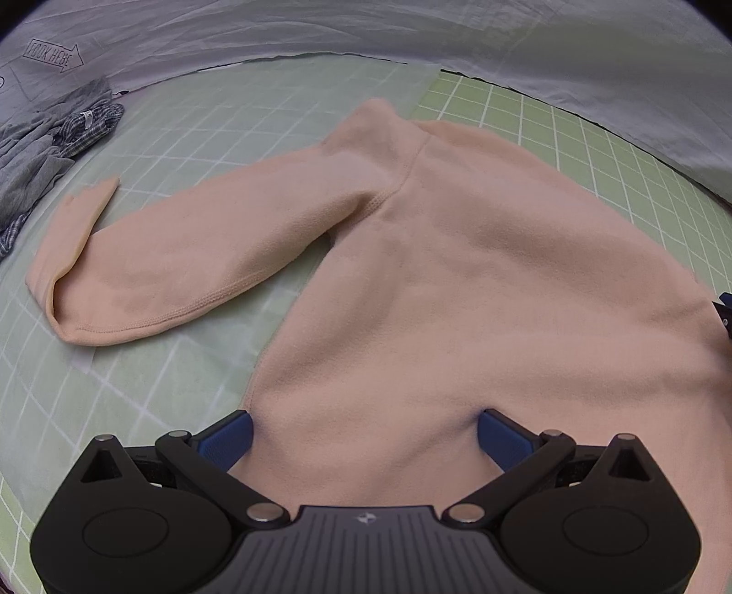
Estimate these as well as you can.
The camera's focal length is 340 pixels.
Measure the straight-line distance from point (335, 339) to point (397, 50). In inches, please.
~15.8 inches
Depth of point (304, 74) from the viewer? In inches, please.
It's 12.3 inches away.
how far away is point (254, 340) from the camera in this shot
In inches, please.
6.7 inches or so.
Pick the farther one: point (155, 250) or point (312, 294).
Point (155, 250), by depth.
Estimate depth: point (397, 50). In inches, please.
12.7 inches.
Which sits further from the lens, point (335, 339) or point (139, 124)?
Looks like point (139, 124).
